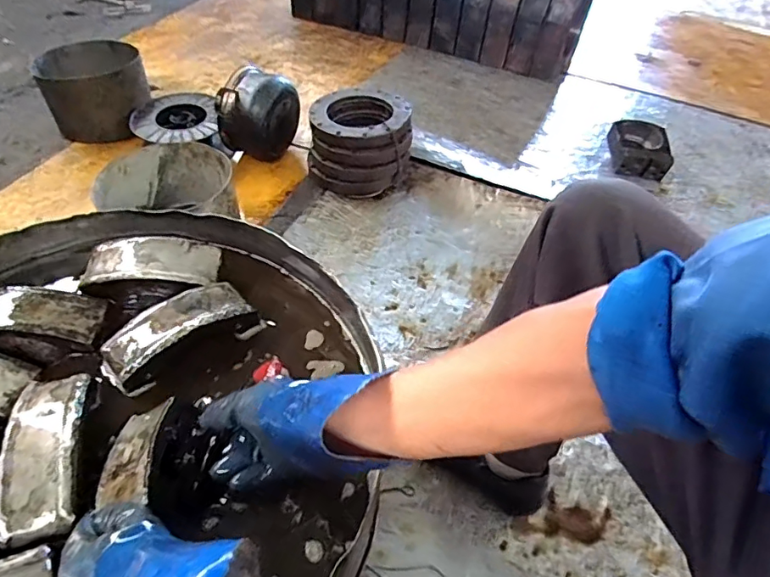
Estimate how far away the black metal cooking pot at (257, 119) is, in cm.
137.1
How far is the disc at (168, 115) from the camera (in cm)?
136.9
